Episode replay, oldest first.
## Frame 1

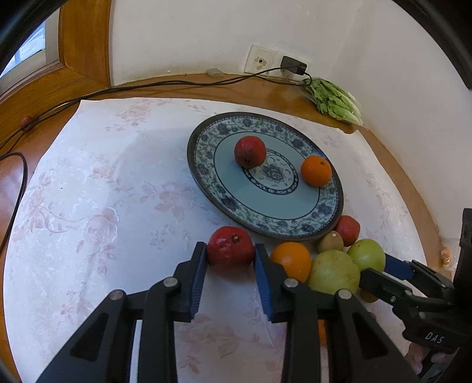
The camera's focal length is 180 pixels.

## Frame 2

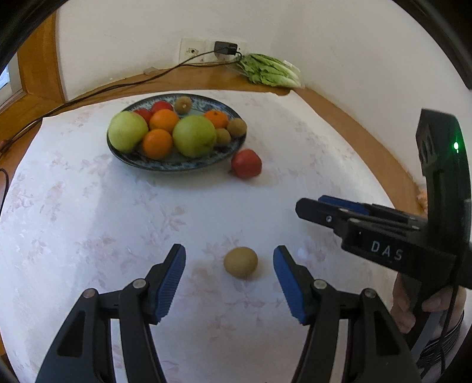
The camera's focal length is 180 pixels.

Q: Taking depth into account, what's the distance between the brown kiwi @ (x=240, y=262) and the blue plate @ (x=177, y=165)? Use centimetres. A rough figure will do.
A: 11 centimeters
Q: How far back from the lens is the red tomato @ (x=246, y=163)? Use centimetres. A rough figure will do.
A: 18 centimeters
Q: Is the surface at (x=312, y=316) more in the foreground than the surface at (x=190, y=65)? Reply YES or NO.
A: YES
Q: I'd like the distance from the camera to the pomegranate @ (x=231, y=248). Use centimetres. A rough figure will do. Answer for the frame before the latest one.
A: 10 centimeters
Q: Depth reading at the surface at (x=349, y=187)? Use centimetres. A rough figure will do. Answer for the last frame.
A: 24 centimeters
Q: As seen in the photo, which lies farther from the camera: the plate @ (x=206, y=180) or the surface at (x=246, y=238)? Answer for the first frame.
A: the plate @ (x=206, y=180)
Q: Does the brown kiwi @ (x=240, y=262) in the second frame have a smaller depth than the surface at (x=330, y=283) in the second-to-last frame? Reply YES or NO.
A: NO
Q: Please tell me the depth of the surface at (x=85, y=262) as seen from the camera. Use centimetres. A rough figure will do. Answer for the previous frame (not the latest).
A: 9 centimeters
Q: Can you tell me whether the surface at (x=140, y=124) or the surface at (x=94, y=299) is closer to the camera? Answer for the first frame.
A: the surface at (x=94, y=299)
